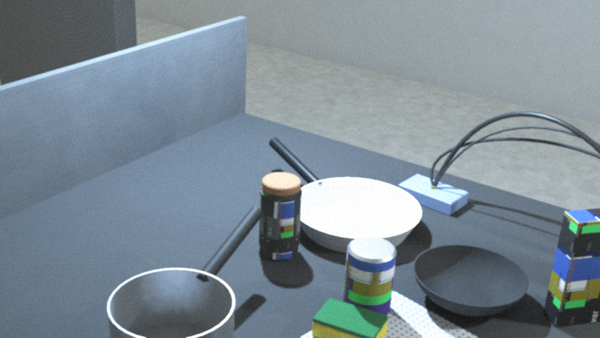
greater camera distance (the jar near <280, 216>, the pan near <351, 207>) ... The pan.
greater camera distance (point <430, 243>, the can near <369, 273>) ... Point <430, 243>.
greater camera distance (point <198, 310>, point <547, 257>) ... Point <547, 257>.
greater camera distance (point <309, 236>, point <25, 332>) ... Point <309, 236>.
